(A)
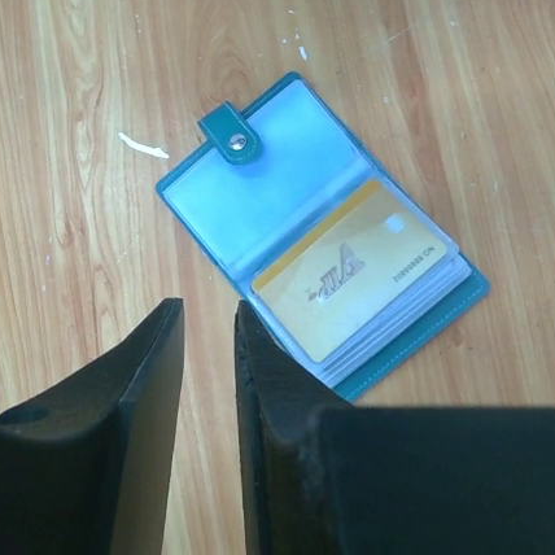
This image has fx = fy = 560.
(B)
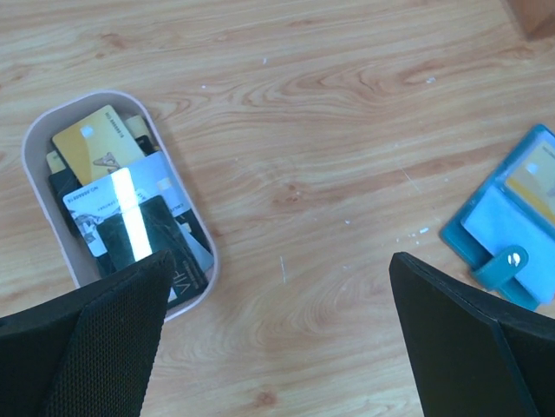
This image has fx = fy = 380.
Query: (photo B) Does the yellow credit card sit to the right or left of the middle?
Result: left
